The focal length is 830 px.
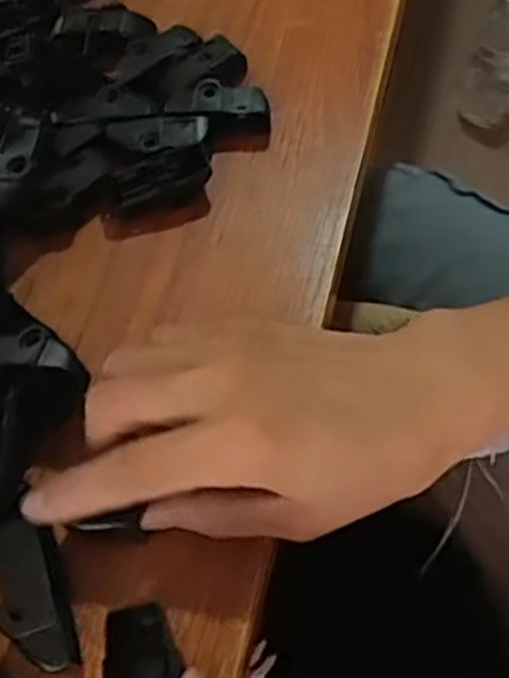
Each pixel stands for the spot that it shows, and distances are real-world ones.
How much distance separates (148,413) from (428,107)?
108.1cm

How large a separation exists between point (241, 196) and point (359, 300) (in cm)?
16.9

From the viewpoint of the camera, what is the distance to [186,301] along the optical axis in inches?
13.23

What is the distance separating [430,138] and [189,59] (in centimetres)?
97.1

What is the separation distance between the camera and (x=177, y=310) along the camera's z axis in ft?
1.099

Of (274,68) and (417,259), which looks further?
(417,259)

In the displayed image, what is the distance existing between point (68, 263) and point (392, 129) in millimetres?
977

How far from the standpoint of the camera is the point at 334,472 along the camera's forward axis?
0.260 meters

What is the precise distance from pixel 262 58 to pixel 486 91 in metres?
0.715

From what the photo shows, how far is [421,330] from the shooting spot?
0.964 feet

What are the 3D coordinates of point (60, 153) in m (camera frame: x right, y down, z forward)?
(-0.084, -0.081, 0.353)

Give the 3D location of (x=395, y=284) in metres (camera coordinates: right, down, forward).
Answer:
(0.087, -0.034, 0.505)

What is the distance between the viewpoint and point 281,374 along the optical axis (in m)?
0.263

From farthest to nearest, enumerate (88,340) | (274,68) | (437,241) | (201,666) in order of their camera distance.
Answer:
(437,241)
(274,68)
(88,340)
(201,666)

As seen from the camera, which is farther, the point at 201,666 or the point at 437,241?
the point at 437,241

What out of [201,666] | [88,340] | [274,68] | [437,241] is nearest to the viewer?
[201,666]

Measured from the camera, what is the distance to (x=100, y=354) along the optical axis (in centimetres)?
32.9

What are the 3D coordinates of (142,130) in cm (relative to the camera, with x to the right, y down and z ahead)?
(-4.8, -9.0, 34.8)

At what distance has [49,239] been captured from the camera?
1.149 ft

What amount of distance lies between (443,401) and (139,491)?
0.101 meters

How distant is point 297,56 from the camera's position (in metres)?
0.380

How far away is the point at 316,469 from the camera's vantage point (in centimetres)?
25.7

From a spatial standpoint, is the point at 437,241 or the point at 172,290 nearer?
the point at 172,290
